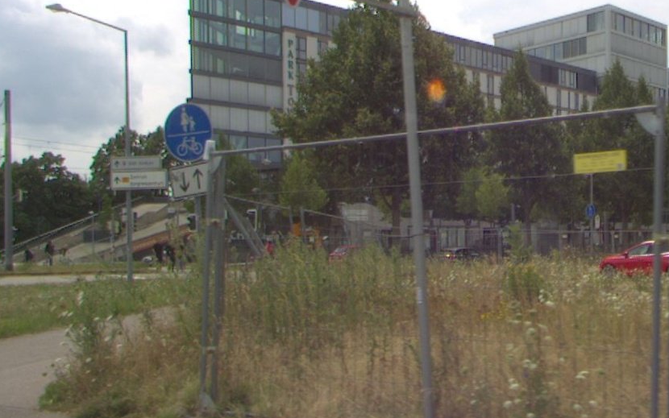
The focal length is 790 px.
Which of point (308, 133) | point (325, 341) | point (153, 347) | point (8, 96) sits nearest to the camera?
point (325, 341)

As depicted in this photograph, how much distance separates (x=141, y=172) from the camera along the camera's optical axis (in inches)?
1289

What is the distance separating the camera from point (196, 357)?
23.0 feet

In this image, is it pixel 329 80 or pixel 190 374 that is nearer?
pixel 190 374

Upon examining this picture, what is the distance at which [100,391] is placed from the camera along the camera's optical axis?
275 inches

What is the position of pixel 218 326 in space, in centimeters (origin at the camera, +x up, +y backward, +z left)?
(-99, -720, 98)

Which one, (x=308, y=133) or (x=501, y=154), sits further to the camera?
(x=501, y=154)

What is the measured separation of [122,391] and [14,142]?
39.1 metres

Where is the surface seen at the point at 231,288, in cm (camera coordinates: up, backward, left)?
(-74, -790, 95)

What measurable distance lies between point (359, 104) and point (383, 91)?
267 cm

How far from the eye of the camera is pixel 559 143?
42.7 m

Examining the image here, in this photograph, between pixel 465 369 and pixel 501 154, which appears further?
pixel 501 154

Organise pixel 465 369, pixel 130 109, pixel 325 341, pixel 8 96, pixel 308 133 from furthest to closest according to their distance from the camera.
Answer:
1. pixel 8 96
2. pixel 308 133
3. pixel 130 109
4. pixel 325 341
5. pixel 465 369

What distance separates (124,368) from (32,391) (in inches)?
69.1

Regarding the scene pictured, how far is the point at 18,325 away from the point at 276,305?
953 cm

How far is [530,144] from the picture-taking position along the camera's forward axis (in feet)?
143

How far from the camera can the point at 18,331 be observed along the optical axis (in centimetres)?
1488

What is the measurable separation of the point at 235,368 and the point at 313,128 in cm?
2980

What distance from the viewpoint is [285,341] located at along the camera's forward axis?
6.97m

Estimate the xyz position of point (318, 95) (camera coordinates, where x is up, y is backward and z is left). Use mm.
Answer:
(4958, -37038, 543)

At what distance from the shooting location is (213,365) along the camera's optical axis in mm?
6000

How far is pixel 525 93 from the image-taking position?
1780 inches

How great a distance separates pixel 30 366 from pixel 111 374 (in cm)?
365
